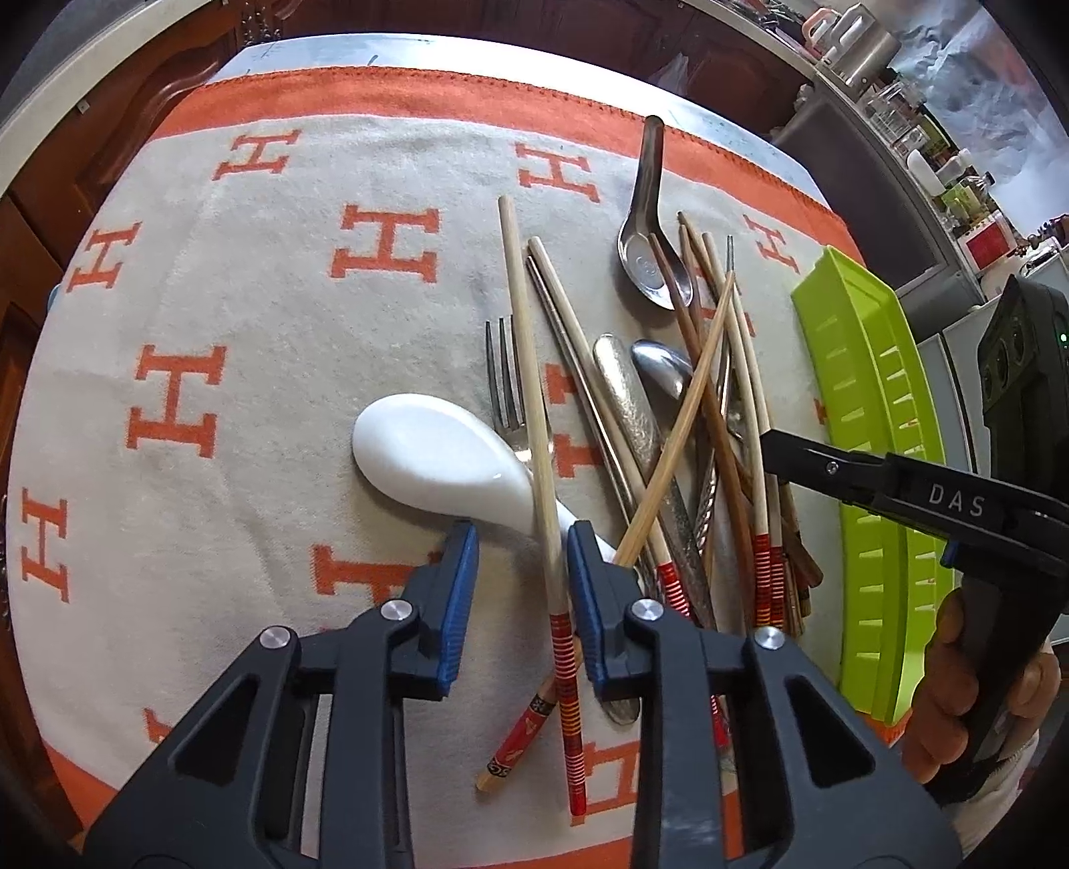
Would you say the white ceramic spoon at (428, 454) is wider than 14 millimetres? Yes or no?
Yes
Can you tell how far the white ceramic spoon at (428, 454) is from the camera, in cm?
Looks like 12.2 centimetres.
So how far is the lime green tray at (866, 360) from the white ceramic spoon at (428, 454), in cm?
I'd say 23.4 centimetres.
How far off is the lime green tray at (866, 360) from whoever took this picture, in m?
Estimated at 0.172 metres.
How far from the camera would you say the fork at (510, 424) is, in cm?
Around 14.7 centimetres.
